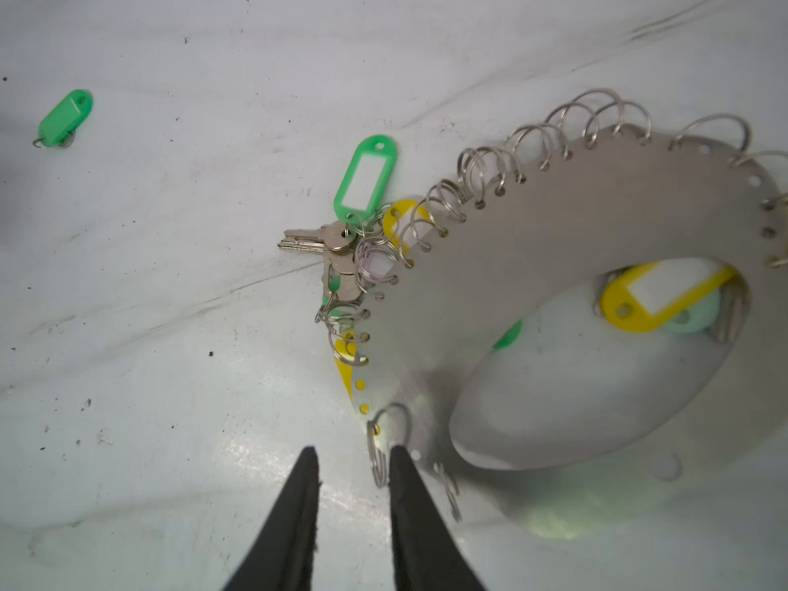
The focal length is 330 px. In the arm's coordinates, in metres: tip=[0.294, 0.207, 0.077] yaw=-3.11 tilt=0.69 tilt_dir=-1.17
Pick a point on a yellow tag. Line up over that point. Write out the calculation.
Yellow tag: pixel (646, 296)
Where the gripper would land: (383, 421)
Gap right in the image ≈ 0.104 m
Gap up in the image ≈ 0.049 m
Image right, in the arm's axes = (cos(yaw), sin(yaw)) = (cos(-3.11), sin(-3.11)) = (-1.000, -0.032)
Image up, in the arm's axes = (-sin(yaw), cos(yaw)) = (0.032, -1.000)
Move = gap right × image right + gap up × image up = 0.104 × (-1.000, -0.032) + 0.049 × (0.032, -1.000) = (-0.102, -0.052) m
Target = tip + move = (0.294, 0.207) + (-0.102, -0.052) = (0.192, 0.155) m
Distance to move = √((-0.102)² + (-0.052)²) = 0.114 m
Lined up to begin with (within 0.02 m)? 0.114 ≥ 0.02, so no
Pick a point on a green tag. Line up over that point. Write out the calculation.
Green tag: pixel (374, 156)
Where the gripper would land: (383, 421)
Gap right in the image ≈ -0.003 m
Gap up in the image ≈ 0.122 m
Image right, in the arm's axes = (cos(yaw), sin(yaw)) = (cos(-3.11), sin(-3.11)) = (-1.000, -0.032)
Image up, in the arm's axes = (-sin(yaw), cos(yaw)) = (0.032, -1.000)
Move = gap right × image right + gap up × image up = -0.003 × (-1.000, -0.032) + 0.122 × (0.032, -1.000) = (0.007, -0.122) m
Target = tip + move = (0.294, 0.207) + (0.007, -0.122) = (0.301, 0.085) m
Distance to move = √(0.007² + (-0.122)²) = 0.122 m
Lined up to begin with (within 0.02 m)? 0.122 ≥ 0.02, so no
